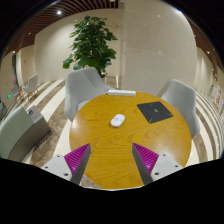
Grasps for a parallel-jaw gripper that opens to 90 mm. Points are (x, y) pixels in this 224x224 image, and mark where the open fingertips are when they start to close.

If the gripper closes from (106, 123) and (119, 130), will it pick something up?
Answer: No

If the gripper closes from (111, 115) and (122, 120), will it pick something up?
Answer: No

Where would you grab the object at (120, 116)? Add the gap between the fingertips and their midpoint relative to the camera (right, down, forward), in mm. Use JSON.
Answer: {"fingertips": [[111, 118], [124, 124]], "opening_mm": 89, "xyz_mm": [34, 57, 509]}

